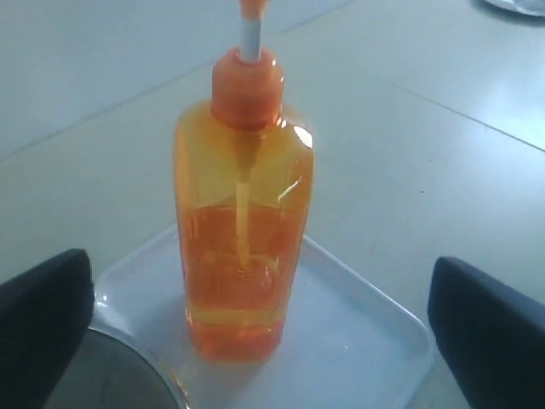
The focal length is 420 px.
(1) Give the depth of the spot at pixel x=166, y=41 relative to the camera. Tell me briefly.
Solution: The spot at pixel x=166, y=41 sits 59.7 centimetres from the camera.
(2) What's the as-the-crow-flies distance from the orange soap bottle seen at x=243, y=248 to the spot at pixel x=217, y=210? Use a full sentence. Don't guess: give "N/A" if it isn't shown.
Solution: As the crow flies, the orange soap bottle seen at x=243, y=248 to the spot at pixel x=217, y=210 is 3.5 centimetres.
